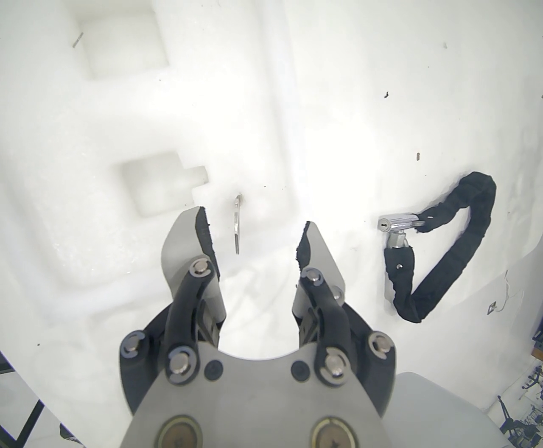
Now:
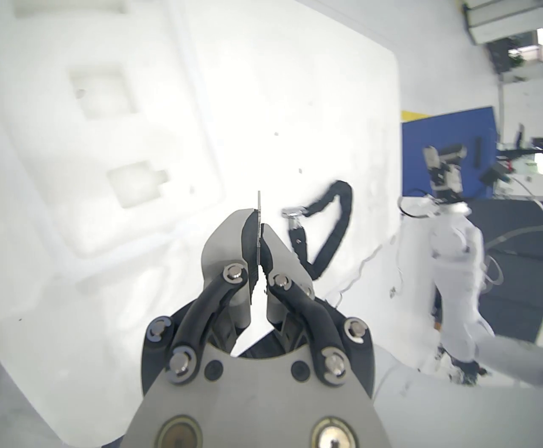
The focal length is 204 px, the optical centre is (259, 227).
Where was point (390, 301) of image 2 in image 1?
[485, 317]
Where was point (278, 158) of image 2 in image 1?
[387, 138]
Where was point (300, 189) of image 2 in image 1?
[414, 185]
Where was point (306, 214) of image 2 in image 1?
[419, 228]
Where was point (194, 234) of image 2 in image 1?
[249, 252]
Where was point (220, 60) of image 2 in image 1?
out of view
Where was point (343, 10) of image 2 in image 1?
out of view
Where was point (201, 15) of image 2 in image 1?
out of view
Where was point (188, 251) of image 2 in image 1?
[239, 274]
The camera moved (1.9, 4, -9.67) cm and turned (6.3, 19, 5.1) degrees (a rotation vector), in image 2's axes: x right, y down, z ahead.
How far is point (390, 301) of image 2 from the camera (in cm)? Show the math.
Same point in image 1: (485, 317)
Lens distortion: too large to triangulate
Depth: about 247.8 cm
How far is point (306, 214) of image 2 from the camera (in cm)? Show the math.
Same point in image 1: (419, 228)
Lens distortion: too large to triangulate
Depth: about 39.1 cm
